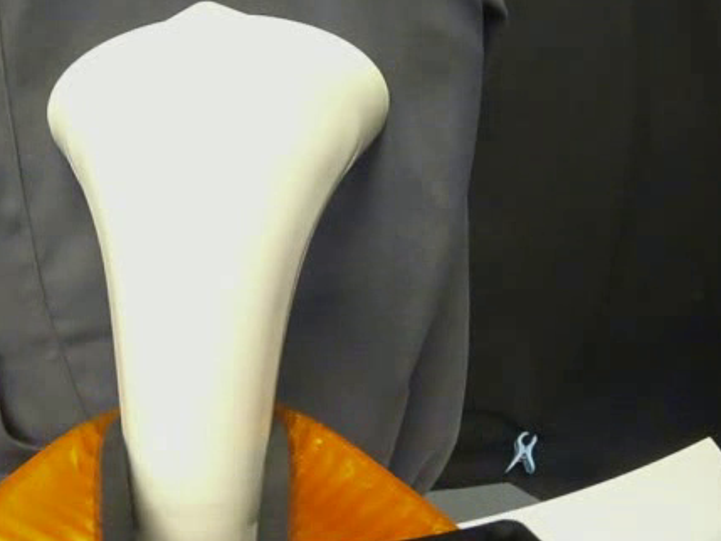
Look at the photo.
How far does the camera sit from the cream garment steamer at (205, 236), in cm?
11.9

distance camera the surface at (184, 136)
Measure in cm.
12.0

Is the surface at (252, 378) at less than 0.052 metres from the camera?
no

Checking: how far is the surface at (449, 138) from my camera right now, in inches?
7.9

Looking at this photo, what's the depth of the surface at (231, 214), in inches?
4.8

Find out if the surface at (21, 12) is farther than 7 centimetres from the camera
yes

